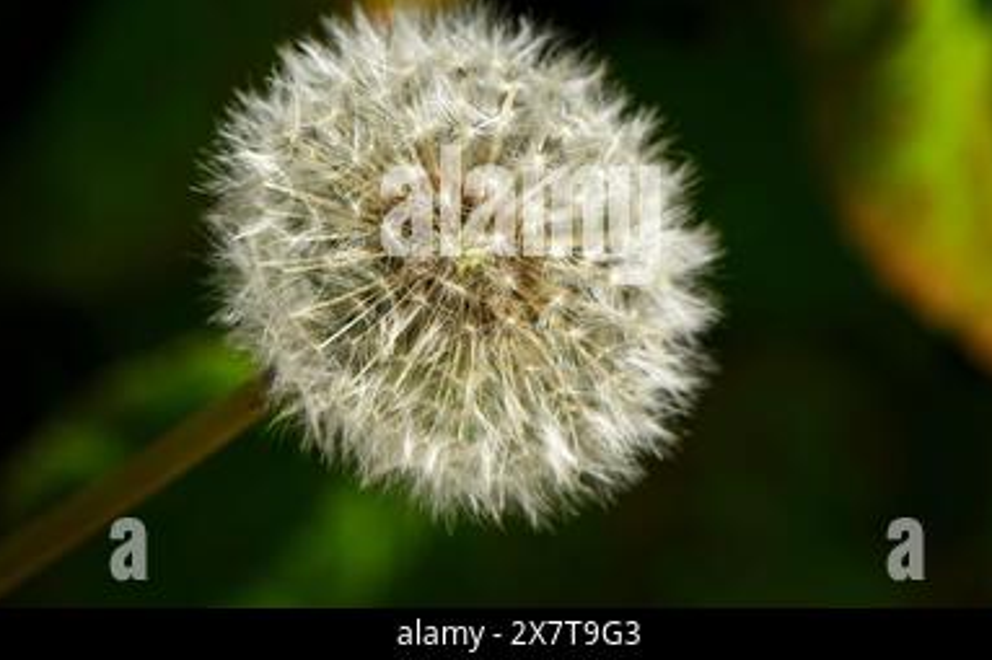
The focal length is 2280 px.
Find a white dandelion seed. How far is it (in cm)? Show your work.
Pixel: (464, 311)
Endpoints: (288, 53), (620, 482)
Size in the image = √((620 - 288)² + (482 - 53)²) = 542 px
Real size ≈ 4.4 cm
Depth = focal length × real size / size in the image = 2280 × 4.4 / 542 = 18.5 cm
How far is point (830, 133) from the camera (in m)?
0.235
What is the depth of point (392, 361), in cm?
18.2
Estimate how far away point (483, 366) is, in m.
0.182
